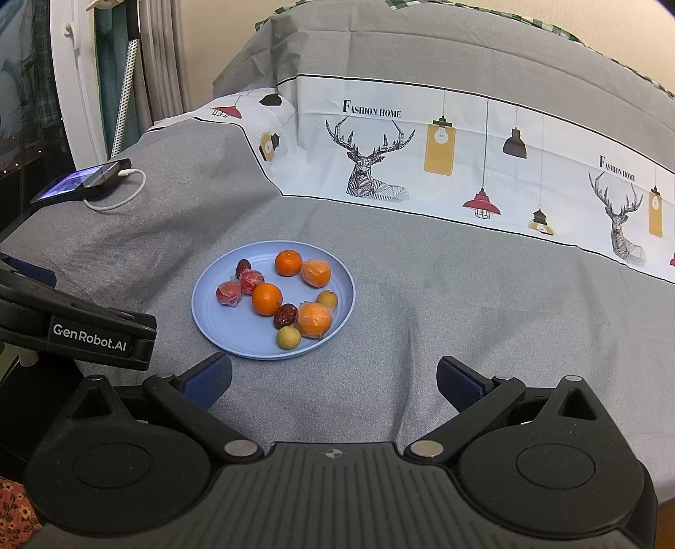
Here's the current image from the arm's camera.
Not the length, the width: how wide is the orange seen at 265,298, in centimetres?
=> 3.5 cm.
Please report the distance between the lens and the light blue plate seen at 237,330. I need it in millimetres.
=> 351 mm.
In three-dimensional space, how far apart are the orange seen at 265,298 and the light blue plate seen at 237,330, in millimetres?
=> 51 mm.
